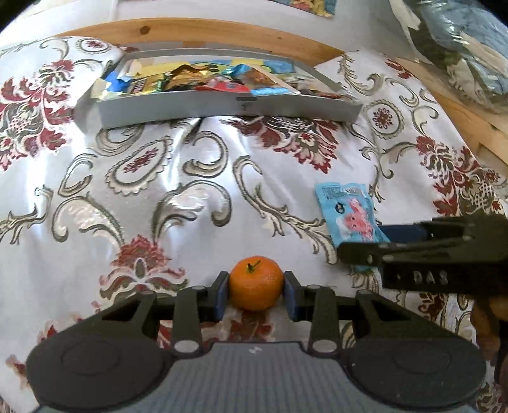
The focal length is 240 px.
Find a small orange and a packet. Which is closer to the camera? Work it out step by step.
Small orange: pixel (255, 282), depth: about 13.5 cm
Packet: pixel (349, 213), depth: about 20.8 cm
Depths: 13.5 < 20.8
Answer: small orange
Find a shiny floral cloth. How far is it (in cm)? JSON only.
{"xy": [126, 206], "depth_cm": 16.3}
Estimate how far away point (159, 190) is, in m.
0.170
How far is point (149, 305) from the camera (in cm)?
8.1
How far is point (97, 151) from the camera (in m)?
0.208
